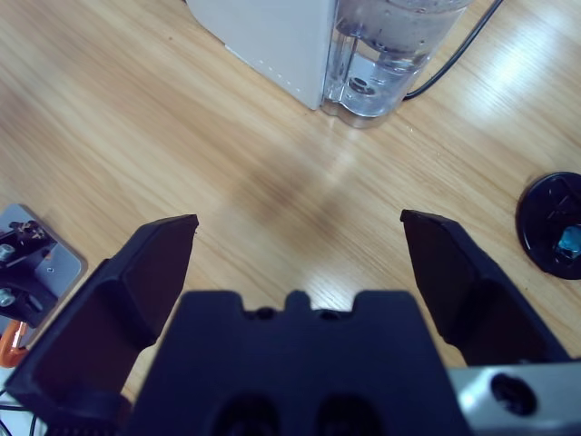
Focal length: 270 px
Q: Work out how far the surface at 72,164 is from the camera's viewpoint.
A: Somewhere near 0.285 m.
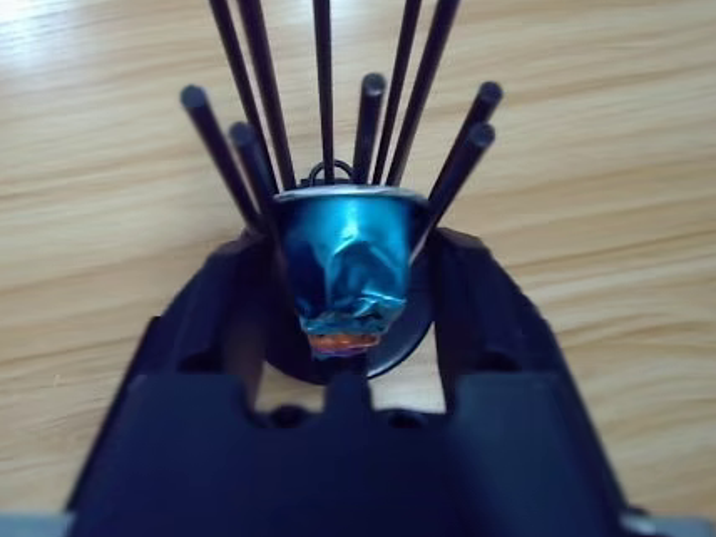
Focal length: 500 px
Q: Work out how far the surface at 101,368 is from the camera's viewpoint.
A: Somewhere near 0.251 m.
